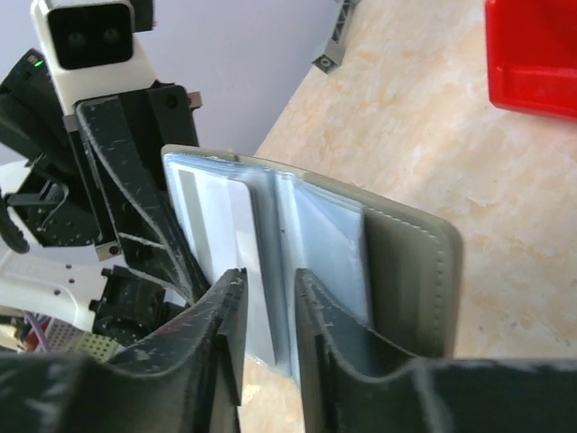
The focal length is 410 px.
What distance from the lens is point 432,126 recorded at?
360mm

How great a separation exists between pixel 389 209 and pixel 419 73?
35.7cm

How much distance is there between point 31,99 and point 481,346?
32.9 cm

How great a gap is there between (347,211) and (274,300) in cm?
5.8

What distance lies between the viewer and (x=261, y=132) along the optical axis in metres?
0.75

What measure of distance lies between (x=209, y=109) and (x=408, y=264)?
0.66 meters

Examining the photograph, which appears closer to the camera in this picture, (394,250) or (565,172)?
(394,250)

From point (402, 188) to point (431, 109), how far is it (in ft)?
0.26

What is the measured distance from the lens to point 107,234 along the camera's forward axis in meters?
0.25

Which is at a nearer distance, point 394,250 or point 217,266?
point 394,250

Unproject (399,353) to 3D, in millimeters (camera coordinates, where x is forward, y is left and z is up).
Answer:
(75, -21, -26)

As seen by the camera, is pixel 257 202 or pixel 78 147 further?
pixel 78 147

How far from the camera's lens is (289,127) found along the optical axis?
2.093 ft

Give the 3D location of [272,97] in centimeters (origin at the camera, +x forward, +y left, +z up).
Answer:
(72.6, 2.9, 21.2)

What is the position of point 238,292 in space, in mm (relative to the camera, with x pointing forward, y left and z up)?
(126, 16, -24)

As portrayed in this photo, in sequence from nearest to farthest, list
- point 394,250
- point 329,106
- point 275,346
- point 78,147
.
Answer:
point 394,250
point 275,346
point 78,147
point 329,106

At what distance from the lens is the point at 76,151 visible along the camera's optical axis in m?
0.23

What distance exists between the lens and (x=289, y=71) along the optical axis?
0.71 metres

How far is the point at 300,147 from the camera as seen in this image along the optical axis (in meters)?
0.57

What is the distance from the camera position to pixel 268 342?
165mm

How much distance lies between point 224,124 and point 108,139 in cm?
53.2

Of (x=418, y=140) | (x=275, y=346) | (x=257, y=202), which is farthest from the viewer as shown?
(x=418, y=140)

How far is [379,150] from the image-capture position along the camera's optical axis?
0.41 metres
